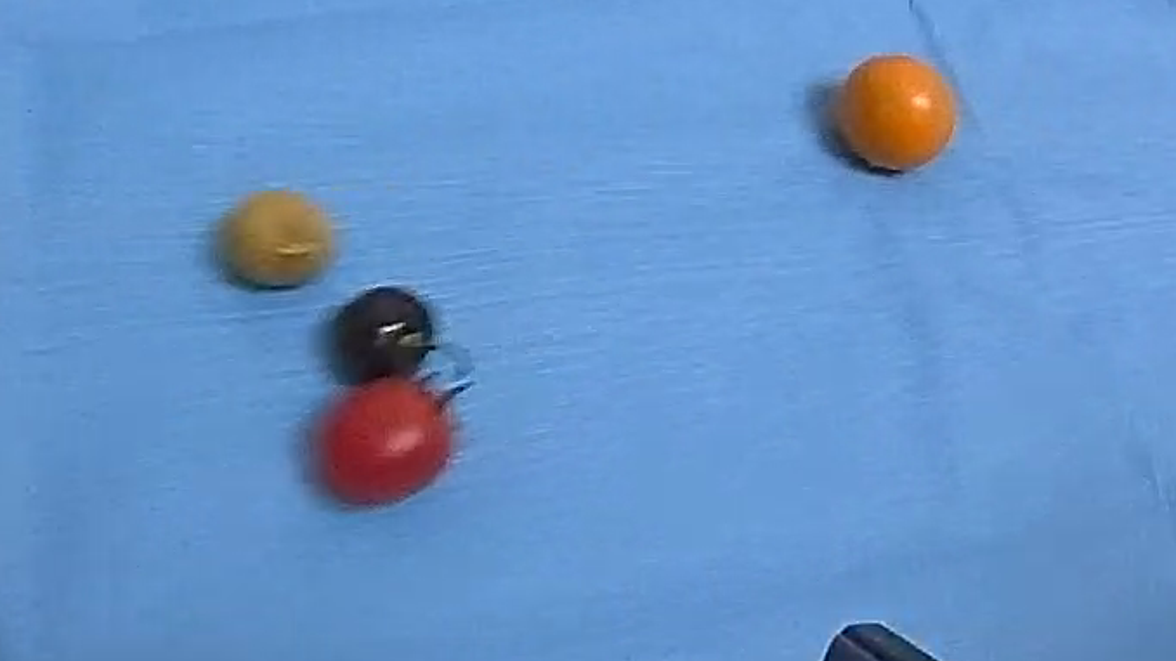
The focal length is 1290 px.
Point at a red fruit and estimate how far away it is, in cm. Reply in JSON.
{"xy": [389, 436], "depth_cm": 30.7}
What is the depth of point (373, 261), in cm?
35.4
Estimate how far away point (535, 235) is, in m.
0.364
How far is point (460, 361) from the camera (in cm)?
34.0
